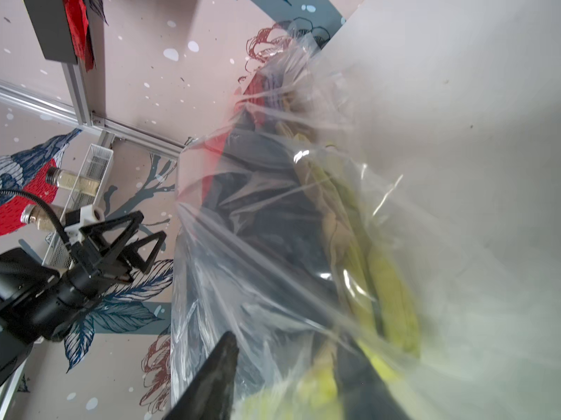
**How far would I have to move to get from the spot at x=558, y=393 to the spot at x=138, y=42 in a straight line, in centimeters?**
72.9 centimeters

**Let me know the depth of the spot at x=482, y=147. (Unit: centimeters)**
17.5 centimeters

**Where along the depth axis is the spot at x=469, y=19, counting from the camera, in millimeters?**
206 millimeters

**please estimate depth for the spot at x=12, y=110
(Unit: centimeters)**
64.6 centimeters

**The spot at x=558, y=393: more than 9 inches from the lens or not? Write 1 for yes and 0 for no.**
0

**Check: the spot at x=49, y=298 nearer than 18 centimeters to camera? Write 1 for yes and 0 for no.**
0

